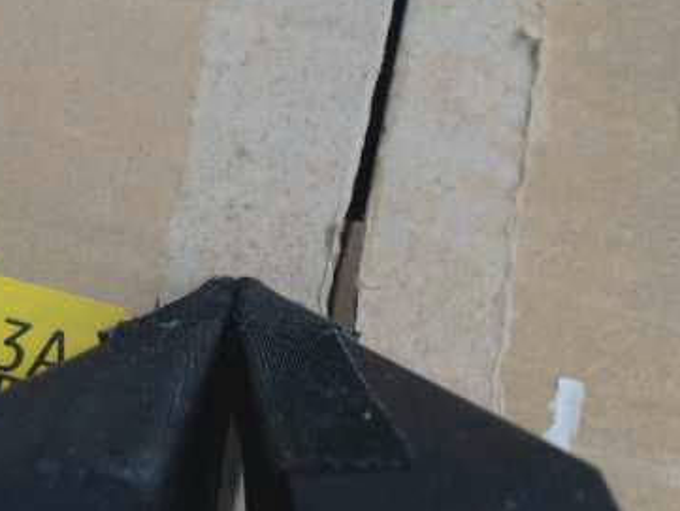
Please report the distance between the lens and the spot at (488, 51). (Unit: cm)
Approx. 22.7cm.
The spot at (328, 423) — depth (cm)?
Approx. 9.3cm.
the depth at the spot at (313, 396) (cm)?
Approx. 10.0cm.
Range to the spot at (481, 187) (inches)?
Approx. 8.5in.
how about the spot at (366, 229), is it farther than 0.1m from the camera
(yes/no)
Yes.
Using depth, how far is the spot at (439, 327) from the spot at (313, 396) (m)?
Approx. 0.107m.
